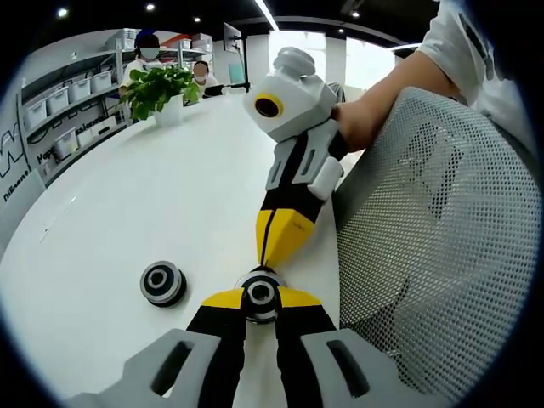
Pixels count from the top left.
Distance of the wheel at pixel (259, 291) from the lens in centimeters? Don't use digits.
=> twelve centimetres
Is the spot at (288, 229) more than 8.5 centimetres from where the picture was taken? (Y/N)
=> Y
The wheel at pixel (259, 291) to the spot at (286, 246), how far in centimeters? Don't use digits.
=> four centimetres
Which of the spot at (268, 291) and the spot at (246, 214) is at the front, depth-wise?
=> the spot at (268, 291)
